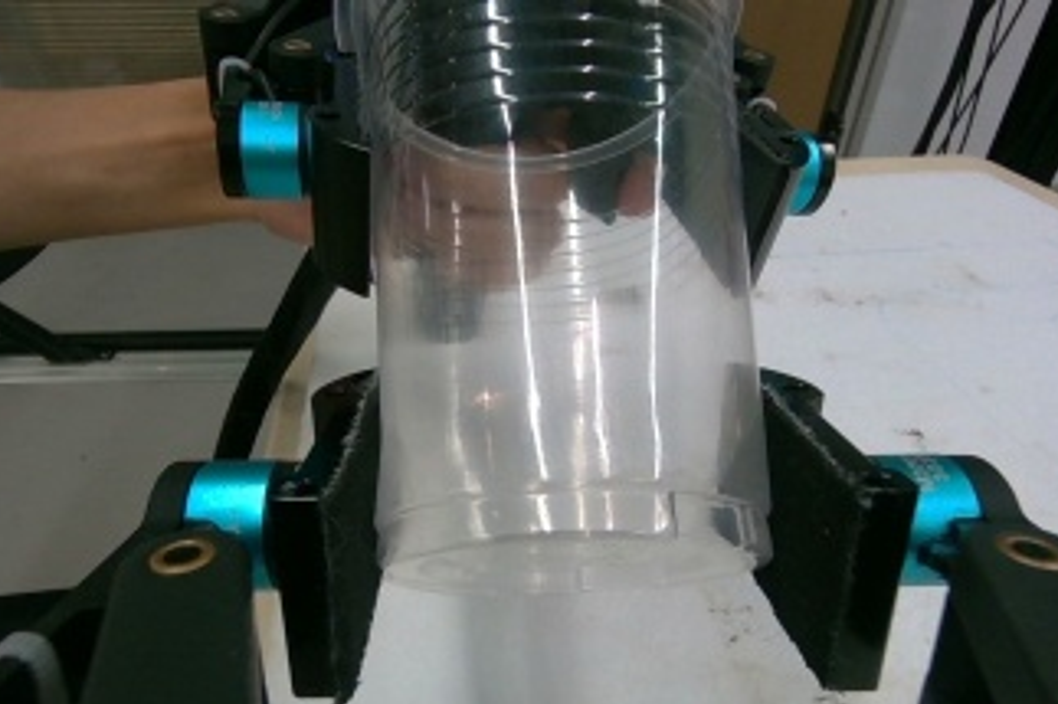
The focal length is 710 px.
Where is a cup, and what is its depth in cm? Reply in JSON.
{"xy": [574, 479], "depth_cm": 7.6}
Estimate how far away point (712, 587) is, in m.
0.235
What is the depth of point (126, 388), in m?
1.545
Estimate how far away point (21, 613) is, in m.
0.446
